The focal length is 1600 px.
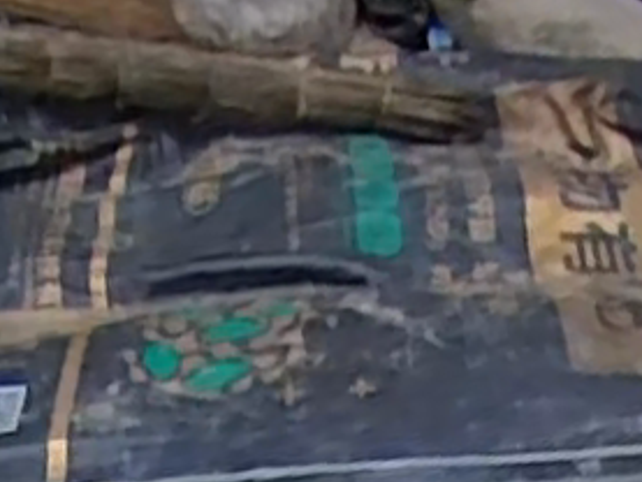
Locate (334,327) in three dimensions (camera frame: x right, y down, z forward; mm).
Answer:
(8, 52, 954)

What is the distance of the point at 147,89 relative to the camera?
115.8 cm

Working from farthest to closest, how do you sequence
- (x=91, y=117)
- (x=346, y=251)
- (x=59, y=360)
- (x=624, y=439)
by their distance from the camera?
(x=91, y=117) → (x=346, y=251) → (x=59, y=360) → (x=624, y=439)

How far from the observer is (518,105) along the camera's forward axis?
1191 millimetres

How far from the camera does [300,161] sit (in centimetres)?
113.1

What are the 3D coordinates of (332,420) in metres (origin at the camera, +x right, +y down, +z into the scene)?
(0.006, 0.098, 0.875)

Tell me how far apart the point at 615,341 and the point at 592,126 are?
0.287 m

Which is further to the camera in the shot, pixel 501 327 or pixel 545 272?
pixel 545 272

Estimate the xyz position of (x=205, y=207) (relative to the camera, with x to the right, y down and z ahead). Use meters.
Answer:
(-0.080, -0.023, 1.095)

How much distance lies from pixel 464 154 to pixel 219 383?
0.323 meters

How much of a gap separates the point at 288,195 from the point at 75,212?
0.502 feet

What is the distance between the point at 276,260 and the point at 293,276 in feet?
0.060

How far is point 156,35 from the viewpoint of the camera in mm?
1183

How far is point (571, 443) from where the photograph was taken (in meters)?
0.850

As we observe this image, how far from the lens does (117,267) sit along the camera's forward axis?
106.5 centimetres

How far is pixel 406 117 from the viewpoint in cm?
116.9

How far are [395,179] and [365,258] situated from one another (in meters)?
0.097

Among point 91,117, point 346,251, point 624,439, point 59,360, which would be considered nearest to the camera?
point 624,439

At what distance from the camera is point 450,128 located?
46.10 inches

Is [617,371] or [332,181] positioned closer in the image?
[617,371]

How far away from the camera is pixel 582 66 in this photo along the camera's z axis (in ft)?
3.981

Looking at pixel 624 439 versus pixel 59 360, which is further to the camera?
pixel 59 360

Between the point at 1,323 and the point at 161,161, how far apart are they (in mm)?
185
